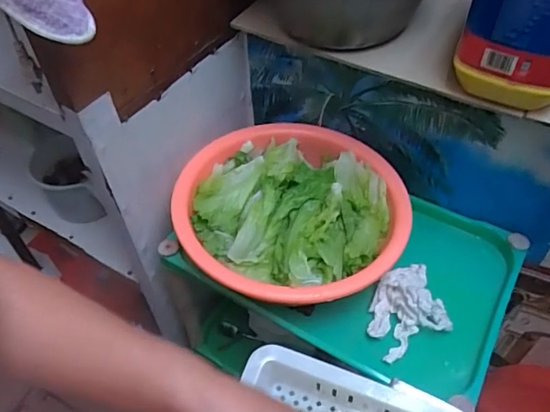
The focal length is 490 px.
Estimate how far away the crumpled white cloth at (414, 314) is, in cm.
66.5
